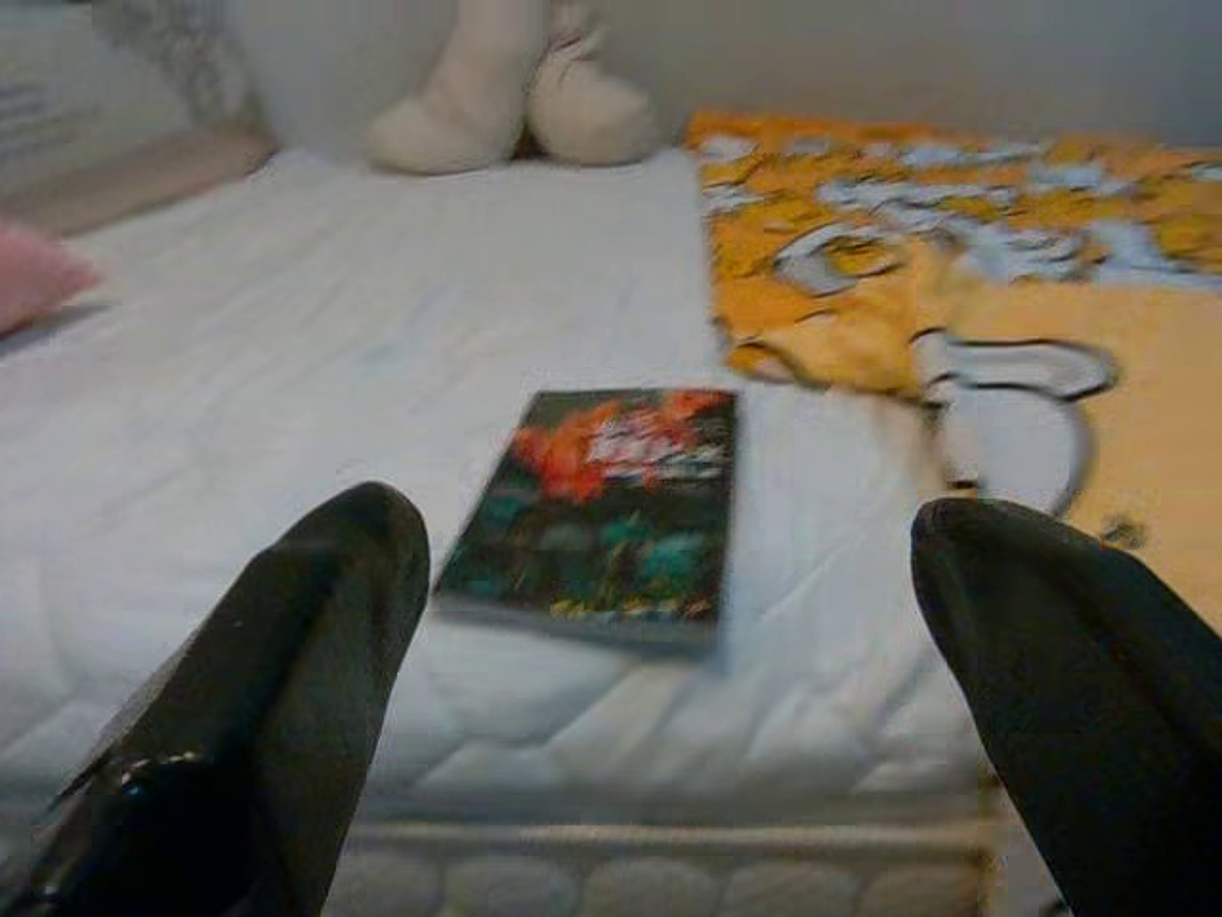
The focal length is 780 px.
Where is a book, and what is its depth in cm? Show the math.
Location: (600, 501)
Endpoints: (484, 492), (728, 527)
Size in the image = √((728 − 484)² + (527 − 492)²) = 246 px
True size ≈ 13.4 cm
Depth = focal length × true size ÷ size in the image = 780 × 13.4 ÷ 246 = 42.5 cm
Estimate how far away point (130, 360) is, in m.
0.61
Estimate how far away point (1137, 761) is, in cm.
6.4
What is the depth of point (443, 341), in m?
0.63
